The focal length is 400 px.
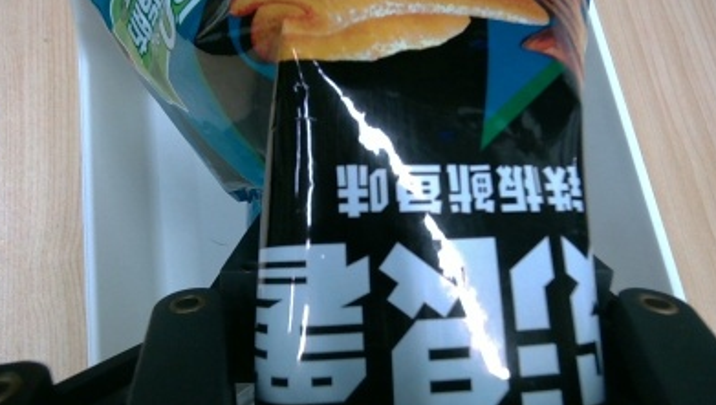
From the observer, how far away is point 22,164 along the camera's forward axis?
17.2 cm

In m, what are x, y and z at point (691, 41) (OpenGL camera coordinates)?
(0.247, 0.120, -0.291)

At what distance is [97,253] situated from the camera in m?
0.15

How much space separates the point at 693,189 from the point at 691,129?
0.04 meters

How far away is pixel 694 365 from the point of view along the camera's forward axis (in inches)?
2.26

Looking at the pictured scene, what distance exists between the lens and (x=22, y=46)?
18.3cm

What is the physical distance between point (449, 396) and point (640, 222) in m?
0.13

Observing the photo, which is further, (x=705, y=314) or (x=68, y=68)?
(x=705, y=314)

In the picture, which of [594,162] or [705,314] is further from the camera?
[705,314]

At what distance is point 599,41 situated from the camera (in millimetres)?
157

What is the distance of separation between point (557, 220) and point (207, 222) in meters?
0.16

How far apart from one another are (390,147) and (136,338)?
14.8 centimetres

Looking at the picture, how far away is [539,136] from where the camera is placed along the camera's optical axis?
0.06 meters

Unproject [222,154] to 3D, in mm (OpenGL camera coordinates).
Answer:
(-32, 11, -94)

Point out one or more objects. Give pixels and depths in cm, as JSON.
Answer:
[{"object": "blue-green bag", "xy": [185, 79], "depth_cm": 7.6}, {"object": "black snack bag", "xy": [425, 213], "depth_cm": 6.1}]

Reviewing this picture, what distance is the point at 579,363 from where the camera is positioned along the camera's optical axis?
0.06 m

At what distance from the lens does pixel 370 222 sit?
0.06 metres

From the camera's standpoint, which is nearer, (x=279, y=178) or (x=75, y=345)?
(x=279, y=178)
